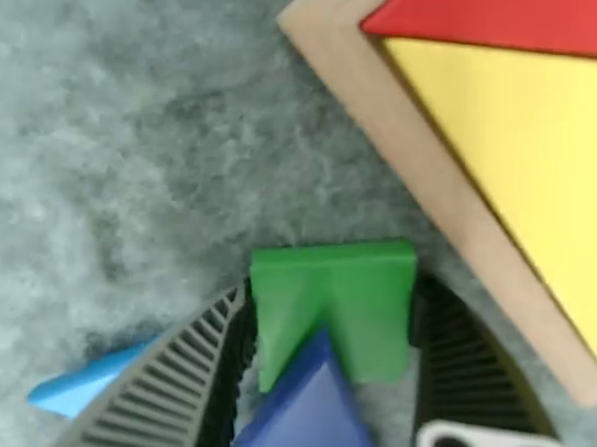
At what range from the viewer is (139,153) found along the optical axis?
103 millimetres

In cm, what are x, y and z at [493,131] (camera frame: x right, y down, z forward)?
(3.5, -1.6, 8.9)

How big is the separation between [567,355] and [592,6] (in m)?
0.077

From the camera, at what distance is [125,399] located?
0.086 meters

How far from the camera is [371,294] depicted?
0.109m

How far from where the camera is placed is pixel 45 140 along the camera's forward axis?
102 mm

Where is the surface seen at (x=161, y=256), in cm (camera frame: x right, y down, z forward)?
(-3.1, 0.7, 11.3)

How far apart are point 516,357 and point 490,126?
68 millimetres

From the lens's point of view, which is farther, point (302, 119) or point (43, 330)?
point (43, 330)

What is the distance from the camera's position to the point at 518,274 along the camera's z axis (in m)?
0.105

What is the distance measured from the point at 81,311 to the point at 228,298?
0.037m

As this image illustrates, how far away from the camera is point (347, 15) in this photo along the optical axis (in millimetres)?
83

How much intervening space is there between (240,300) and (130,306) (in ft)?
0.097

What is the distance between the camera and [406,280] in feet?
0.352

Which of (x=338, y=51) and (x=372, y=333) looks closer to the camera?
(x=338, y=51)

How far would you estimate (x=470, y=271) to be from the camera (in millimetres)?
115

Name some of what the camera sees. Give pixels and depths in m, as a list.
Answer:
- green square (340, 319): 0.111 m
